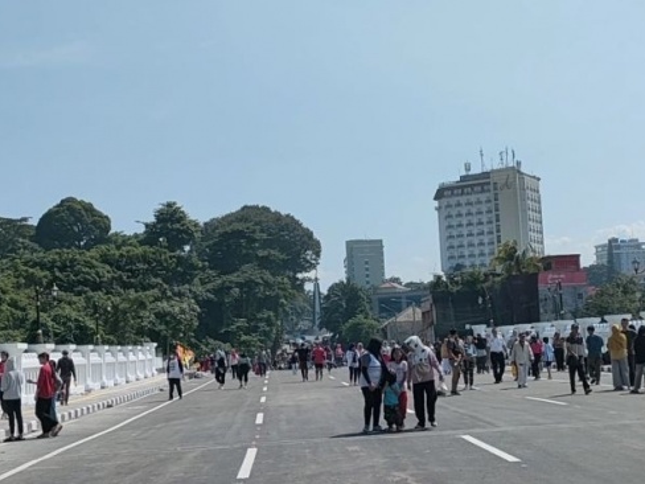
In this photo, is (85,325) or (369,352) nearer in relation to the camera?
(369,352)

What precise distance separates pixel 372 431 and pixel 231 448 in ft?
9.19

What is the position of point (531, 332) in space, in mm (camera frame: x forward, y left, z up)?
(48661, -9252, -3998)

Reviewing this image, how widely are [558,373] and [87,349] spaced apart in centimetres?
2055

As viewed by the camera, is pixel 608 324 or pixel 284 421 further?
pixel 608 324

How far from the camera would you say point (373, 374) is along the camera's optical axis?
1916cm

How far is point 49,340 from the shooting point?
6208cm

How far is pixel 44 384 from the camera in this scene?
22.7 m

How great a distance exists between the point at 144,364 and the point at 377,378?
176 ft

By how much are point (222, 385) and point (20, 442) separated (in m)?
26.3

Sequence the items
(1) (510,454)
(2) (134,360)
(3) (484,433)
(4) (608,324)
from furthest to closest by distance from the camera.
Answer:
(2) (134,360) > (4) (608,324) > (3) (484,433) > (1) (510,454)

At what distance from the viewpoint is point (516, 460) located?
1366 cm

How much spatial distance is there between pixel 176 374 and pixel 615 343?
16833mm

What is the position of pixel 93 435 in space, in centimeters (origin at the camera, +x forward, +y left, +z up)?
(2340, 483, -408)

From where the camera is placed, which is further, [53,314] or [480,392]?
[53,314]

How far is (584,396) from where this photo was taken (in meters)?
26.2

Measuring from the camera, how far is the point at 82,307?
7153 centimetres

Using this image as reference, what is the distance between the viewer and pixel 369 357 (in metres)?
19.3

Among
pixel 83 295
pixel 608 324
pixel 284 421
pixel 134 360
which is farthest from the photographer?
pixel 83 295

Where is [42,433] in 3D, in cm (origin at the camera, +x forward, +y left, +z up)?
(2358, 593, -405)

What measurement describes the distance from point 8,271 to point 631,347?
5391 centimetres

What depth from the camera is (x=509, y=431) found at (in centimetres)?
1758

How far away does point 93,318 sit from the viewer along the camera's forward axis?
71.2 meters
